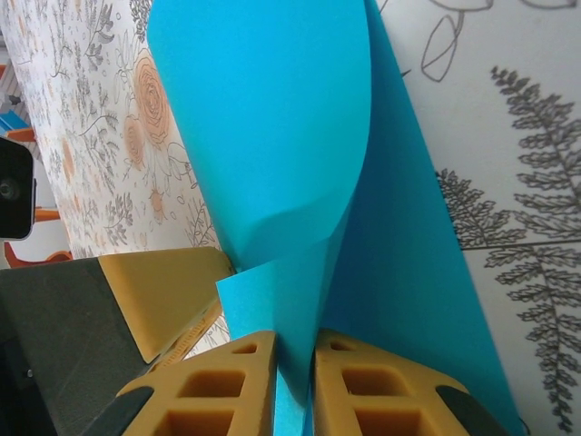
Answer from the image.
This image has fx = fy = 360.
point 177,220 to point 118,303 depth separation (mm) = 69
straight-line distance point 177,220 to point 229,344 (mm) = 105
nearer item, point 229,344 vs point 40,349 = point 229,344
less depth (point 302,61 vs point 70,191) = point 302,61
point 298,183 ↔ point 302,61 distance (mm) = 31
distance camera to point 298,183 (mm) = 97
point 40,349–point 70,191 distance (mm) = 365
